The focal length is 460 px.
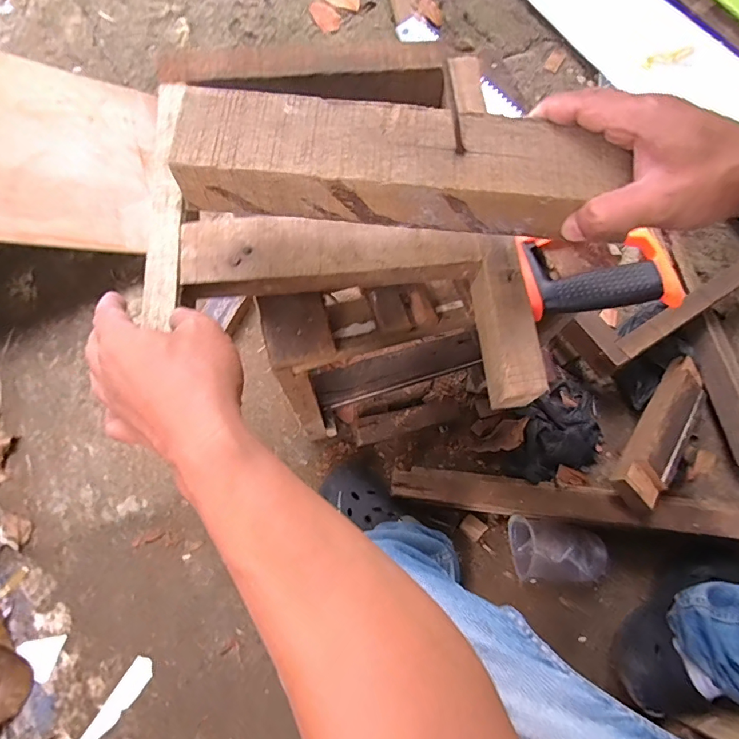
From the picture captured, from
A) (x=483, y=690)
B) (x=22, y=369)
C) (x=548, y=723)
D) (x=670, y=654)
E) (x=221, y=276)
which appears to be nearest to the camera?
(x=483, y=690)

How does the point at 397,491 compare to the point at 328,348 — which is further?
the point at 397,491

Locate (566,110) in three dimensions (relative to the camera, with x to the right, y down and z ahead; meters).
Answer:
(0.124, -0.163, 0.290)

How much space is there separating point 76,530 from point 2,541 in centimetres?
10.5

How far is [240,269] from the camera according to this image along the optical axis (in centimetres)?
37.4

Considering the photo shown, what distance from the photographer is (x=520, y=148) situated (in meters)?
0.292

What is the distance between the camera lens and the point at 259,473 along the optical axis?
23.1cm

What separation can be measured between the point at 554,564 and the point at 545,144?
597 mm

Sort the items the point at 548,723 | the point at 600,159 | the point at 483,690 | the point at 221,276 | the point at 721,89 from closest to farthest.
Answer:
the point at 483,690 < the point at 548,723 < the point at 600,159 < the point at 221,276 < the point at 721,89

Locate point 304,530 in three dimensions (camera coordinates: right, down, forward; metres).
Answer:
(-0.032, 0.079, 0.226)

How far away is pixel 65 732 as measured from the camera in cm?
62.5

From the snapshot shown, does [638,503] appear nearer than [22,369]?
Yes

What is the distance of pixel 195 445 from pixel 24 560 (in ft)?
2.238

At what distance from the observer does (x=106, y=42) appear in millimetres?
1031

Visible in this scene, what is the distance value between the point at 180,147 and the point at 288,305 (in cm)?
15.7

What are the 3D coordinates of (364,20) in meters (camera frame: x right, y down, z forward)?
(-0.012, -0.807, 1.066)

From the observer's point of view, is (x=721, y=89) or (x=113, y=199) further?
(x=721, y=89)

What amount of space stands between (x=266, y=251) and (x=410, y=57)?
0.238m

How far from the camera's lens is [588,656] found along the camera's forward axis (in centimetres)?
68.1

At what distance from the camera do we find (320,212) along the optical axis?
31.0cm

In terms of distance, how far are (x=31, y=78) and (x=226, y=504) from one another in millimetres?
1015

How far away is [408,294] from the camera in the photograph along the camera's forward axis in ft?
1.393

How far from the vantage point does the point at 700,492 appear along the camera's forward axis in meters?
0.749
